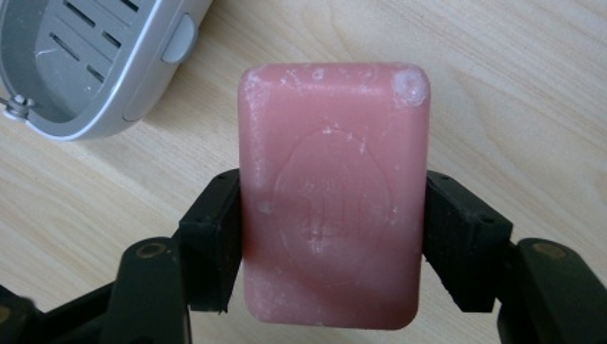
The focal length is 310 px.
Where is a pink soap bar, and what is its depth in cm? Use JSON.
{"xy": [334, 116], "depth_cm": 7.5}
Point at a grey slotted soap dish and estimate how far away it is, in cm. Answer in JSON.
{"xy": [93, 53], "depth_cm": 13.6}
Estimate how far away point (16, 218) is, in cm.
19.8
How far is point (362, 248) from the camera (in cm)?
8.0
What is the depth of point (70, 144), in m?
0.18
